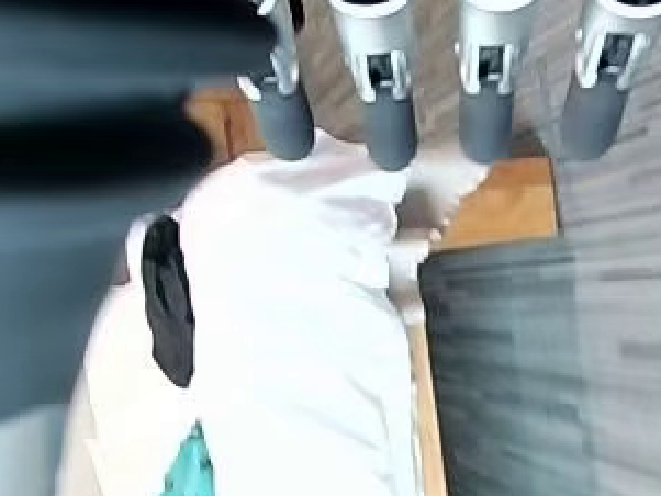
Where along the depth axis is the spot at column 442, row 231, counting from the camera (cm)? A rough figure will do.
I'd estimate 98 cm.
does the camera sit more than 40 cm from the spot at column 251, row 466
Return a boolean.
true
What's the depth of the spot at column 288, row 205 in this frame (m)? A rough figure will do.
It's roughly 0.93 m from the lens.
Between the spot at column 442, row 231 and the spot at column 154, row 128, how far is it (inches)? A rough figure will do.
About 35 in, straight-line.
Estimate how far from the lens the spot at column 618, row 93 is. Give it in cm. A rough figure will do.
Approximately 14 cm.
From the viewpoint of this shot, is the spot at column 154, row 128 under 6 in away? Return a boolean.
true
